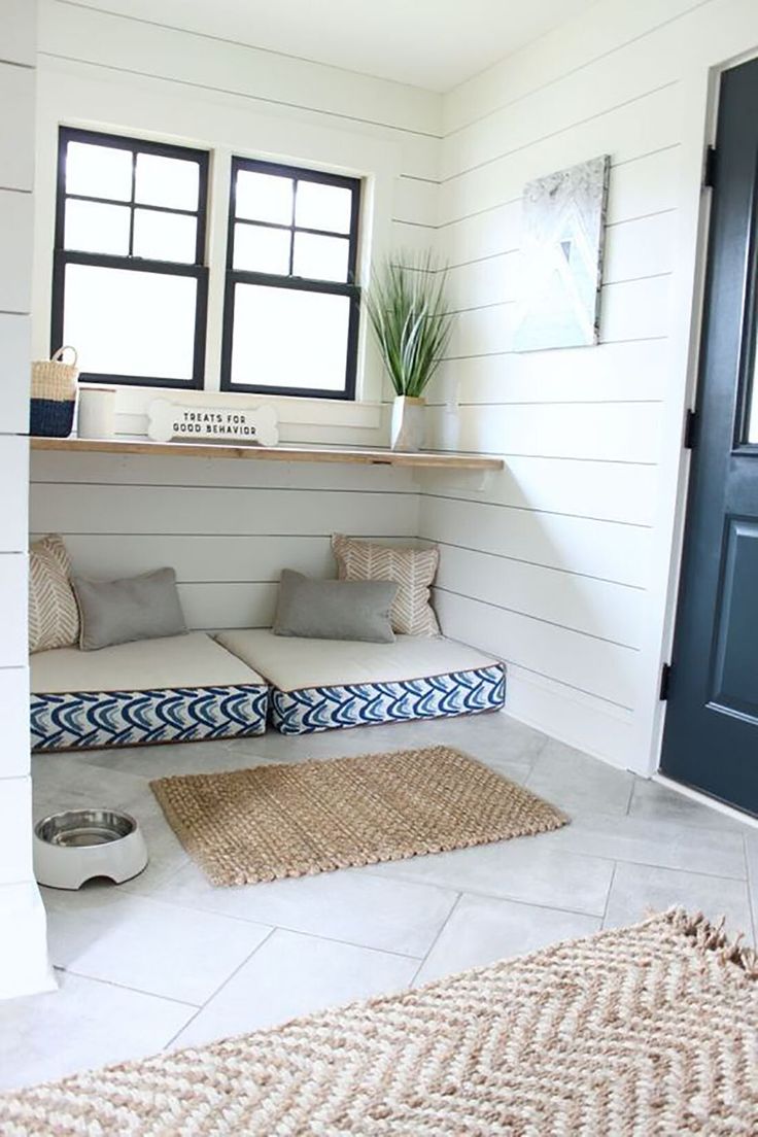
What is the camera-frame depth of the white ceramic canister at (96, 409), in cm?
364.6
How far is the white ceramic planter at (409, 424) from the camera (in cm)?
424.6
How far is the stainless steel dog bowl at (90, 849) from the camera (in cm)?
235.4
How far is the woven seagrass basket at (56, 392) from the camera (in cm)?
347.3
